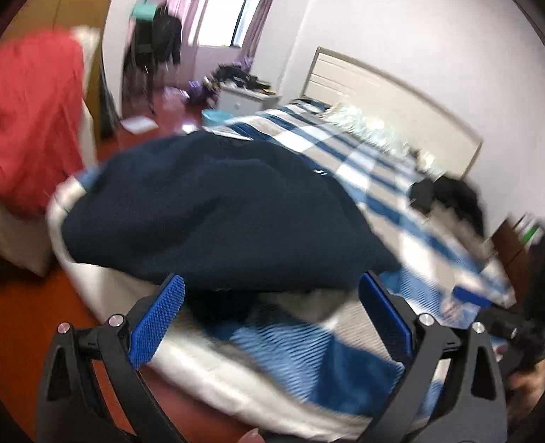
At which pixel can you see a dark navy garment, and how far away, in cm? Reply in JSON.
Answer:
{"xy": [215, 208], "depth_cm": 23.8}

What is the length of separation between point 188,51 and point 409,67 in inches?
141.55

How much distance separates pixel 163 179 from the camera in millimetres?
234

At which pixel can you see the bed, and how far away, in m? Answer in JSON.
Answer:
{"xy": [307, 392], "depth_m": 0.228}

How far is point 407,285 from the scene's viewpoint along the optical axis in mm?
450

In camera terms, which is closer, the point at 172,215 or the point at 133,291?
the point at 172,215

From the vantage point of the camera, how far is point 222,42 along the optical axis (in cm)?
283.4

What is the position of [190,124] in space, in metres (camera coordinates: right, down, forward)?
(-0.865, -1.011, 2.002)

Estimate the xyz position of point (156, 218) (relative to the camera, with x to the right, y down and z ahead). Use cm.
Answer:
(-11.5, -0.3, 19.4)

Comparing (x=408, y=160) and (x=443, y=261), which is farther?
(x=408, y=160)

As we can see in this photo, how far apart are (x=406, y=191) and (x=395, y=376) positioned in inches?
36.75

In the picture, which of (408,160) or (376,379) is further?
(408,160)

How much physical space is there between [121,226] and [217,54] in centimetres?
414.7

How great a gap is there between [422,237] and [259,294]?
25.62 inches

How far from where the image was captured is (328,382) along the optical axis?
0.801 feet

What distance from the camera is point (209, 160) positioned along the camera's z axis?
29.5 cm

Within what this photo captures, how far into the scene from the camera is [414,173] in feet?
4.041

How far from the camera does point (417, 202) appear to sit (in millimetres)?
799

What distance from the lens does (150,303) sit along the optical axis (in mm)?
84
